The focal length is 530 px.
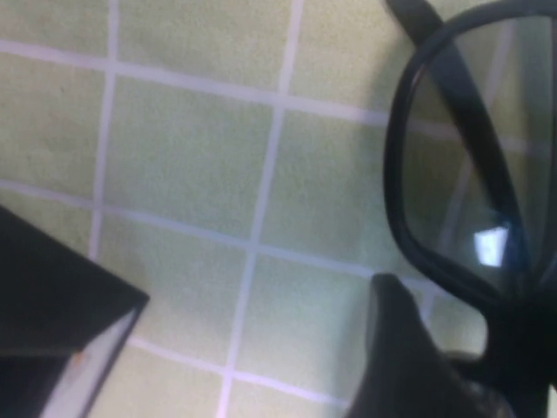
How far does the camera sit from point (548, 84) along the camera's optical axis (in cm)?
11.3

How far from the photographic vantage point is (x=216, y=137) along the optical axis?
0.14 metres

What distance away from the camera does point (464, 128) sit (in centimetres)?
12.1

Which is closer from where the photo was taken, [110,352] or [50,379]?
[50,379]

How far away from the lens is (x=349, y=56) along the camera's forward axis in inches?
4.94

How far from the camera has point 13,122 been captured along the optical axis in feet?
0.48

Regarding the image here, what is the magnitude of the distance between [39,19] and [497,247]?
12.8 cm

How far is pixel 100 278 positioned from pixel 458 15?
0.380ft

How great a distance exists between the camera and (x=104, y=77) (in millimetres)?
137

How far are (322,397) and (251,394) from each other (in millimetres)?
22

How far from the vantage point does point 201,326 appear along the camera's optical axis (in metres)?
0.16

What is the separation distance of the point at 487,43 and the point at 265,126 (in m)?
0.05

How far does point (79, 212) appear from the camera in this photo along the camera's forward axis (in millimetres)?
154

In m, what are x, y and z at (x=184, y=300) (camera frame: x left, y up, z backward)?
(0.028, -0.024, -0.160)

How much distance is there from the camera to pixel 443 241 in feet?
0.42

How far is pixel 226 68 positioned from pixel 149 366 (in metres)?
0.10

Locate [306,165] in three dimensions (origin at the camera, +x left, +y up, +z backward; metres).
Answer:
(-0.008, 0.014, -0.136)

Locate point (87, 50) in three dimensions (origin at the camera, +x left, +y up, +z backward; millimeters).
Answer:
(48, 44, -136)

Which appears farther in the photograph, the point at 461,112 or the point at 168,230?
the point at 168,230

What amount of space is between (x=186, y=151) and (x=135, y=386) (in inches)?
3.20

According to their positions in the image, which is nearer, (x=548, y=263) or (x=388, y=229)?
(x=548, y=263)
